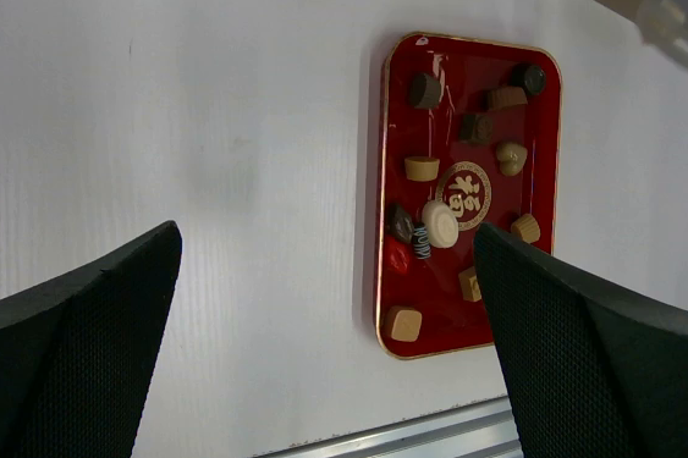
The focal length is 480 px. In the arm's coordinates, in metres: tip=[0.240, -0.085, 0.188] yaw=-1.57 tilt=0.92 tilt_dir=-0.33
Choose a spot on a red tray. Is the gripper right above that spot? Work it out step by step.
Red tray: pixel (471, 66)
Going straight down, the gripper lands at: (223, 197)
Gap right in the image: about 0.191 m
Gap up in the image: about 0.099 m
Image right, in the arm's axes = (cos(yaw), sin(yaw)) = (cos(-1.57), sin(-1.57)) = (0.001, -1.000)
Image up, in the arm's axes = (-sin(yaw), cos(yaw)) = (1.000, 0.001)
Move = gap right * image right + gap up * image up = 0.191 * (0.001, -1.000) + 0.099 * (1.000, 0.001) = (0.099, -0.191) m
Target = tip + move = (0.240, -0.085) + (0.099, -0.191) = (0.339, -0.276) m
Distance to move = sqrt(0.099^2 + (-0.191)^2) = 0.215 m
Lined up (within 0.02 m)? 0.215 >= 0.02, so no
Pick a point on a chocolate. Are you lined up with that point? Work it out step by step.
Chocolate: pixel (424, 94)
Going straight down, the gripper lands at: (223, 197)
Gap right in the image: about 0.137 m
Gap up in the image: about 0.071 m
Image right, in the arm's axes = (cos(yaw), sin(yaw)) = (cos(-1.57), sin(-1.57)) = (0.001, -1.000)
Image up, in the arm's axes = (-sin(yaw), cos(yaw)) = (1.000, 0.001)
Move = gap right * image right + gap up * image up = 0.137 * (0.001, -1.000) + 0.071 * (1.000, 0.001) = (0.071, -0.137) m
Target = tip + move = (0.240, -0.085) + (0.071, -0.137) = (0.311, -0.222) m
Distance to move = sqrt(0.071^2 + (-0.137)^2) = 0.154 m
Lined up (within 0.02 m)? 0.154 >= 0.02, so no
